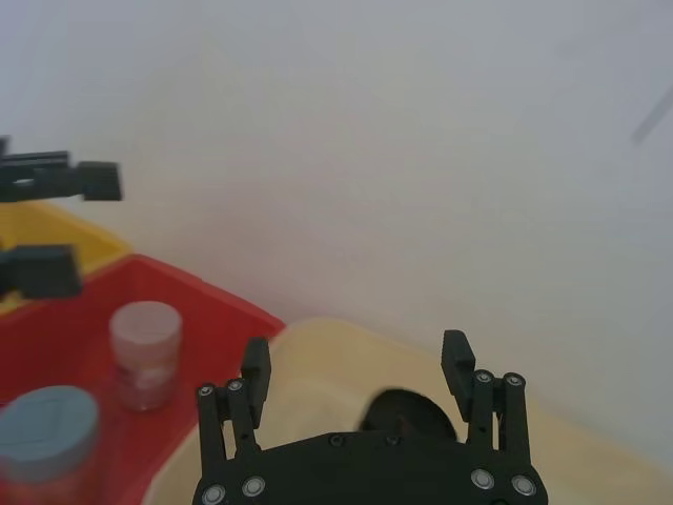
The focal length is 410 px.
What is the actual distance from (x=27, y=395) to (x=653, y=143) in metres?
0.403

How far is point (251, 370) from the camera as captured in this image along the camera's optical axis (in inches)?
6.01

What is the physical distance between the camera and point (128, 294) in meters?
0.402

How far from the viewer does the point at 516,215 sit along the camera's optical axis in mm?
310

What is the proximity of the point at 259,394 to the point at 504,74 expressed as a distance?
0.816 feet

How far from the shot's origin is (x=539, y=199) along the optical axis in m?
0.298

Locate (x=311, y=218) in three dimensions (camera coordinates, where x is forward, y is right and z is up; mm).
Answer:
(390, -25, 32)

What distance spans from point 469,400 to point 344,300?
273mm

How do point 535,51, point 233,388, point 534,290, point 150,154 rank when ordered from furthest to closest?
point 150,154 → point 534,290 → point 535,51 → point 233,388

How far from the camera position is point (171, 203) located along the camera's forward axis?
44.2 cm

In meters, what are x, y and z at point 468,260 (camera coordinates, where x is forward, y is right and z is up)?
(0.344, 0.108, -0.007)

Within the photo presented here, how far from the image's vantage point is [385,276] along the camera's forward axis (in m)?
0.385

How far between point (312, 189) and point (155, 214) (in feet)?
0.656

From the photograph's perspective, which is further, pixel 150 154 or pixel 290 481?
pixel 150 154

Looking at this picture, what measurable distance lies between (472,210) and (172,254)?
1.114ft

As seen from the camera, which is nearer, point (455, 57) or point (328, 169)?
point (455, 57)

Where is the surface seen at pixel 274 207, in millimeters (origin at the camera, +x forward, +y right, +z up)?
(401, -61, 43)

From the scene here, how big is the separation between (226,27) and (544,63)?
24.6cm

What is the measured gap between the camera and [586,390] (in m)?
0.340

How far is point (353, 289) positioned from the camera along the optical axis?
0.404m

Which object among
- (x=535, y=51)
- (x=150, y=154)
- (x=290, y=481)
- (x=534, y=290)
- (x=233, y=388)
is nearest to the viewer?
(x=290, y=481)

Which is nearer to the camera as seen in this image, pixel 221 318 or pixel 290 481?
pixel 290 481

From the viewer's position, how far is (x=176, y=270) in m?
0.390
